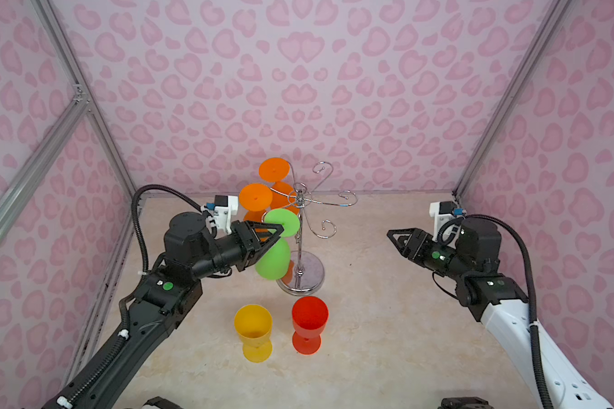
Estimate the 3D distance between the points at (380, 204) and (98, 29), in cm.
97.3
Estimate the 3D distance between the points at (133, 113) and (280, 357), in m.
0.814
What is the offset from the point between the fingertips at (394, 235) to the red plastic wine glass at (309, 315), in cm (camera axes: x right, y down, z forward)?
-19.9, 17.9, -2.8
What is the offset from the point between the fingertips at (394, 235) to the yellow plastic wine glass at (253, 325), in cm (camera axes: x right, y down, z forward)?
-32.7, 21.0, 0.4
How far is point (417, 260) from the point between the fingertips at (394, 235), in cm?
10.9
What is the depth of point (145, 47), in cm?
87.5
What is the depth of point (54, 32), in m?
0.809
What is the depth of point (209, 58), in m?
0.904
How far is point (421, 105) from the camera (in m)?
1.010
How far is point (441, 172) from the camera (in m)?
1.202
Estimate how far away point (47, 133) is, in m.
0.818
